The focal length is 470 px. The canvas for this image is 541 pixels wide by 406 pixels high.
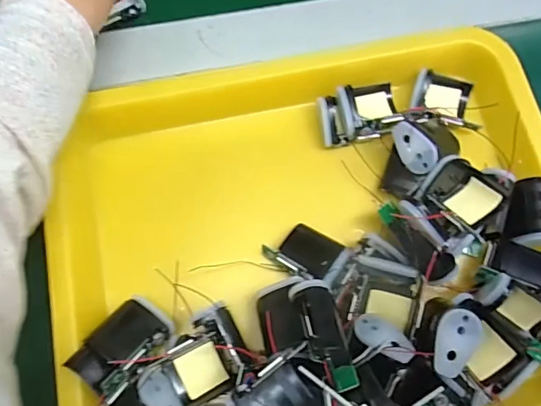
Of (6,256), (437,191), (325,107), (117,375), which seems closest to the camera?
(6,256)

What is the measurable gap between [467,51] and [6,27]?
0.30 metres

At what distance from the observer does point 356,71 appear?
1.161 feet

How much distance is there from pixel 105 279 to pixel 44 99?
12.0cm

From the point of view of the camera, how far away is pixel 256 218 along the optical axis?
1.100 feet

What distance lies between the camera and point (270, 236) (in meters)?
0.33

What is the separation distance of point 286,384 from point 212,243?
0.12 meters

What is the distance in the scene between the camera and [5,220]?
0.23 m

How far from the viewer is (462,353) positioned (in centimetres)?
24.9

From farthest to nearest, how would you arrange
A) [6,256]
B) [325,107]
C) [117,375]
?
[325,107]
[117,375]
[6,256]

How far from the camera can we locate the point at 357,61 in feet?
1.15

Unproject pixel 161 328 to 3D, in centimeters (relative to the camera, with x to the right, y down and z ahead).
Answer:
(-6.5, 7.5, 28.4)

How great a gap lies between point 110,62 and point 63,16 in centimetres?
8.2

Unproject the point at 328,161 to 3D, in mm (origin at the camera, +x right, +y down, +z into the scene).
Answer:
(41, -29, 338)

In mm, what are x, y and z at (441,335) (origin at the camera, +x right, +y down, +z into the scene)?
(90, 70, 252)

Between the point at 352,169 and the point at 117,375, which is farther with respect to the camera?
the point at 352,169

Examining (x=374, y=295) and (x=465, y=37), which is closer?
(x=374, y=295)

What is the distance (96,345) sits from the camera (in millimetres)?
277

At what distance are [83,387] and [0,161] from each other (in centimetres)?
13.5

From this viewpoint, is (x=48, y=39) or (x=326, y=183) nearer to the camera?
(x=48, y=39)

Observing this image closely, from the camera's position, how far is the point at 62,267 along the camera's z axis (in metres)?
0.29

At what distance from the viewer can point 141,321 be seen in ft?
0.94

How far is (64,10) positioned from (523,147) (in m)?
0.30
